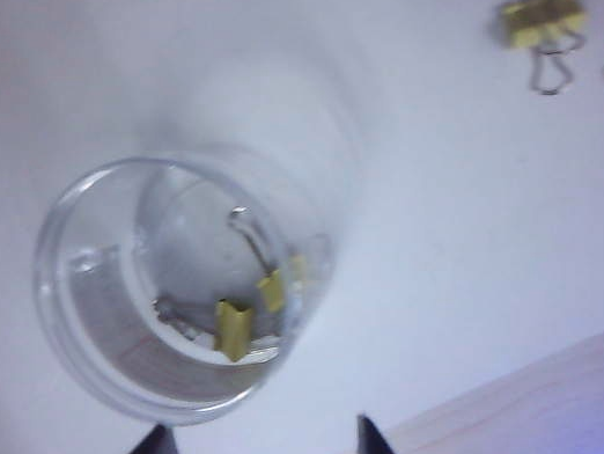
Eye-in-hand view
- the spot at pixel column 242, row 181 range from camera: 23.9 cm
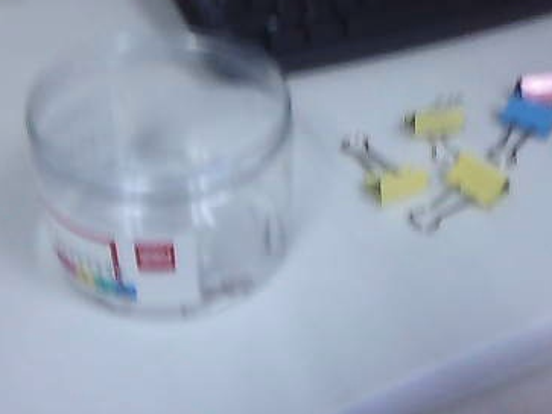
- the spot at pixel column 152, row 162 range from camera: 29.5 cm
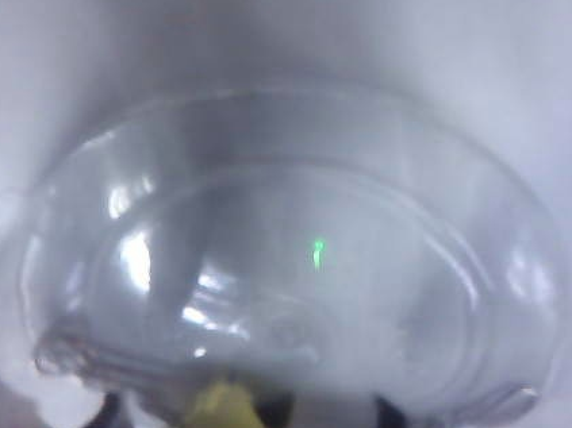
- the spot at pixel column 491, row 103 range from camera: 12.8 cm
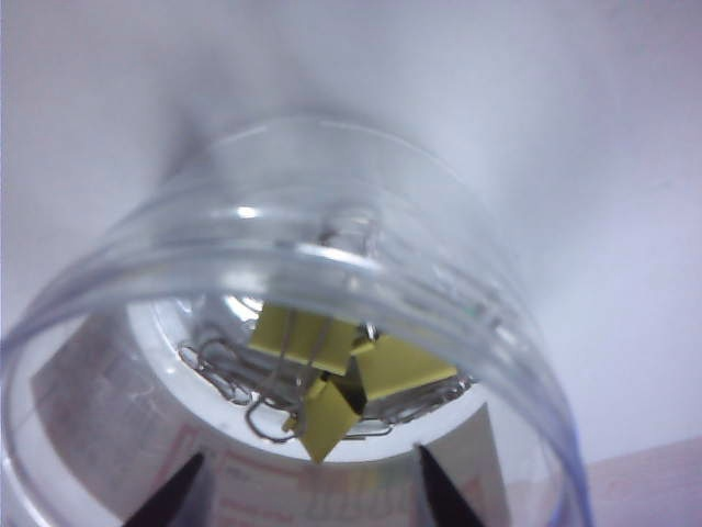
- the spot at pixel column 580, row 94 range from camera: 10.4 cm
